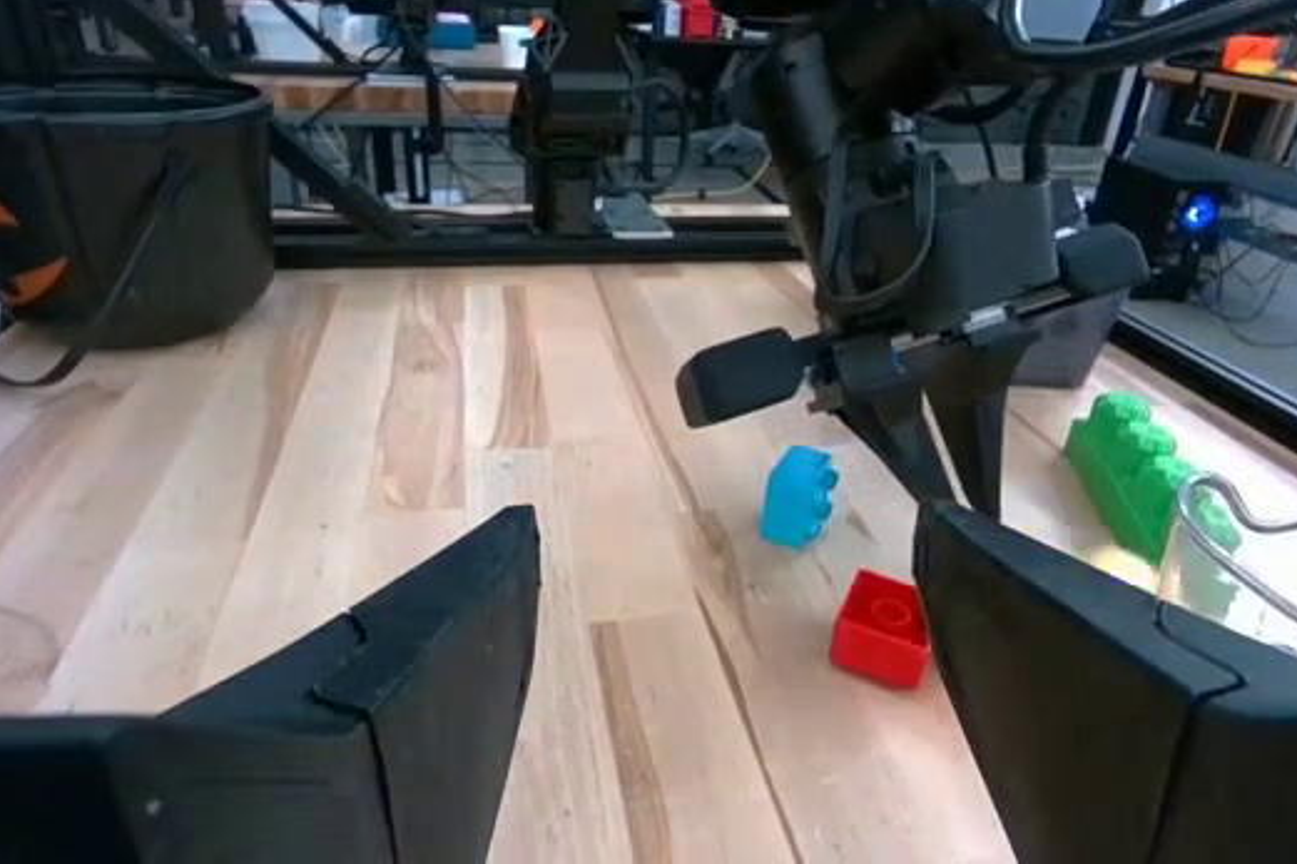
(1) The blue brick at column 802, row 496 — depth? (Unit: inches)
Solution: roughly 13.3in
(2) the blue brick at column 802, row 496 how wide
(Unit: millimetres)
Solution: roughly 29mm
